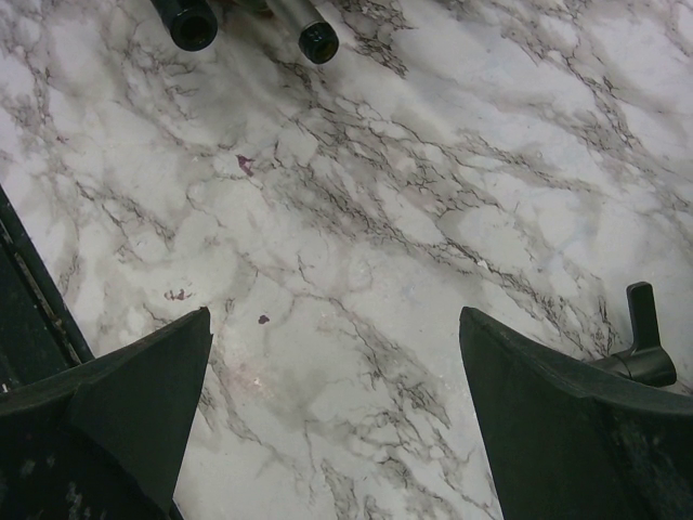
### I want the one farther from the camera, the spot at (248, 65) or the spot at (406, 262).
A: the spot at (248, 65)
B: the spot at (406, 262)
A

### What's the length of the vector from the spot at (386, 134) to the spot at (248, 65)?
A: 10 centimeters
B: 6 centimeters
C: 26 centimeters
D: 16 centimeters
D

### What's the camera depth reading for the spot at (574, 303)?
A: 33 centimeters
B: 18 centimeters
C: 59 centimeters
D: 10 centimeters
A

